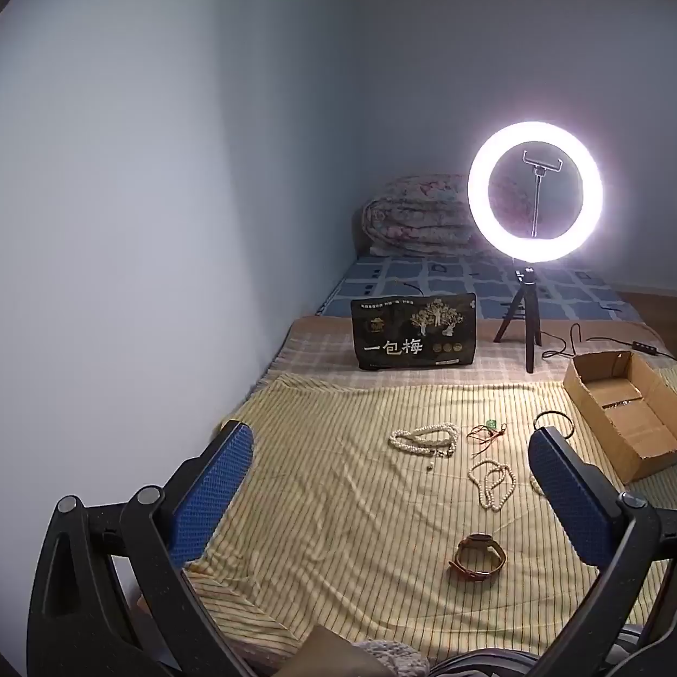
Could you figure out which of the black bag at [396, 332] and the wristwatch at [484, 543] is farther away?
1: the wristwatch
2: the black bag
2
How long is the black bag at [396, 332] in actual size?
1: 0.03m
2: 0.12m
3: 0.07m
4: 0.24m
4
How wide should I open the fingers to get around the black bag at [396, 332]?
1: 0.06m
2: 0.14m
2
